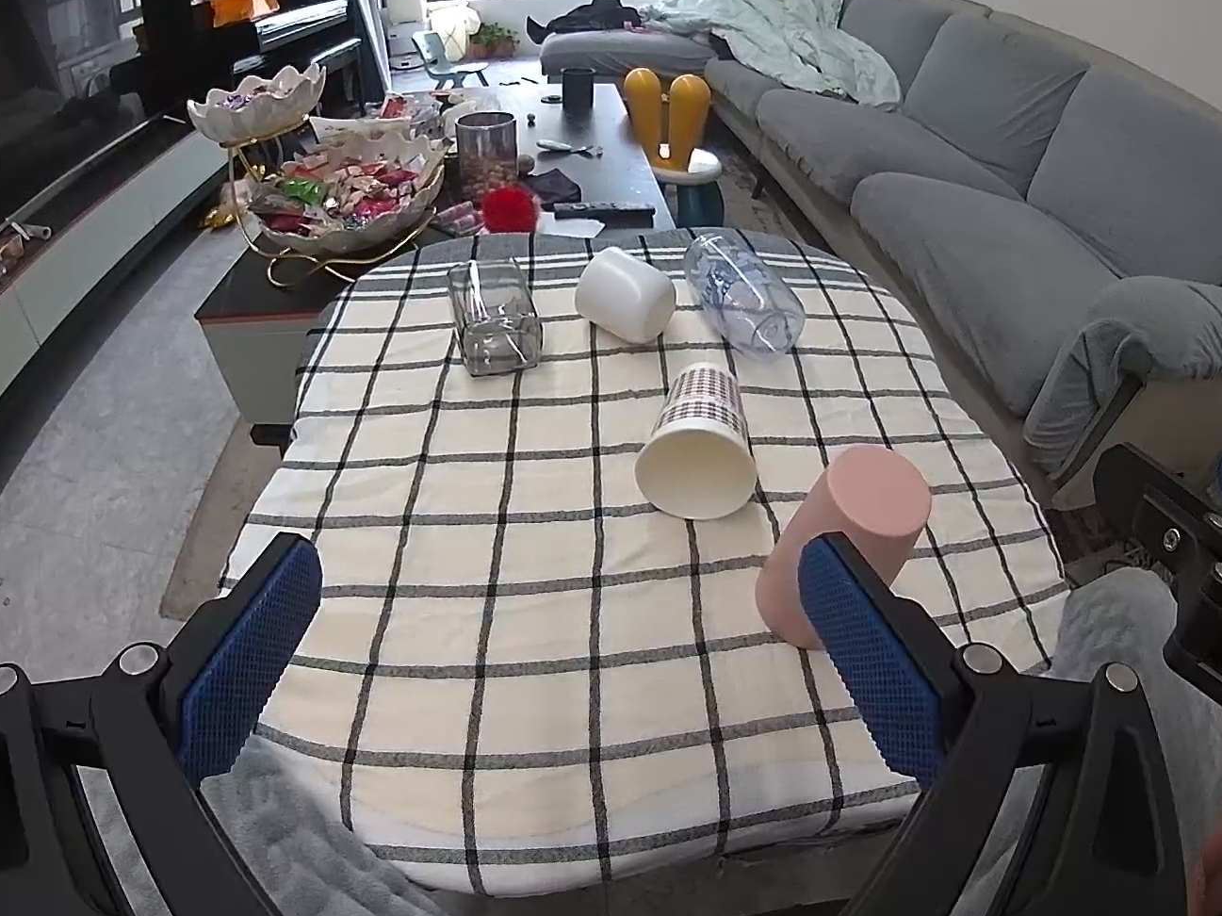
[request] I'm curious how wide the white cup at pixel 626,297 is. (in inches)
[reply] 3.2 inches.
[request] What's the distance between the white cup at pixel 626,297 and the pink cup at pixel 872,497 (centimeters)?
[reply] 27.2 centimeters.
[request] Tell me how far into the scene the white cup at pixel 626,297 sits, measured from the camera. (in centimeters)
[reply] 46.5 centimeters.
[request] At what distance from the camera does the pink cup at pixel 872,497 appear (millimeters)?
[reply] 239 millimeters.
